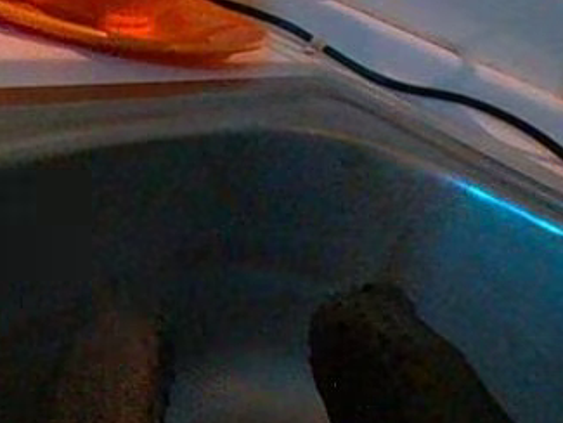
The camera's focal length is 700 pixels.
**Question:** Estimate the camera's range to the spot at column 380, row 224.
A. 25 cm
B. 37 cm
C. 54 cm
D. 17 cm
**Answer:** B. 37 cm

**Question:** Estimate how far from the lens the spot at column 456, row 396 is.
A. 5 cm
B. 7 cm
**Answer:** B. 7 cm

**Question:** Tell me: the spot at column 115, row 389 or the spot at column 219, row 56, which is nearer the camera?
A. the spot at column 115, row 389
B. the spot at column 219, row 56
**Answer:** A. the spot at column 115, row 389

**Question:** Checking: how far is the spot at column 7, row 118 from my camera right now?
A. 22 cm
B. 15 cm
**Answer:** A. 22 cm

